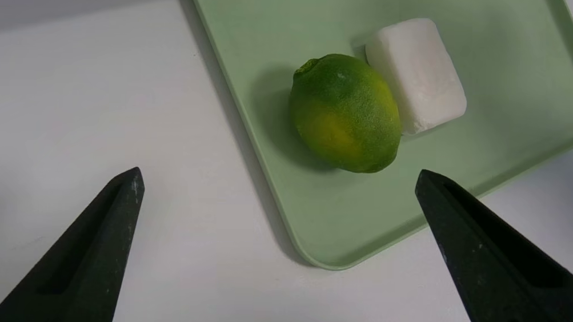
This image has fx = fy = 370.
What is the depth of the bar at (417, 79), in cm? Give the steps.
Actual size ≈ 8.5 cm
Endpoints: (393, 24), (438, 125)
Apparent size = √((438 - 393)² + (125 - 24)²) = 111 px
Distance from the camera = focal length × actual size / apparent size = 370 × 8.5 / 111 = 28.3 cm
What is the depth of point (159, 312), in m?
0.23
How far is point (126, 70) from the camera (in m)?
0.25
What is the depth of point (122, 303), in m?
0.22
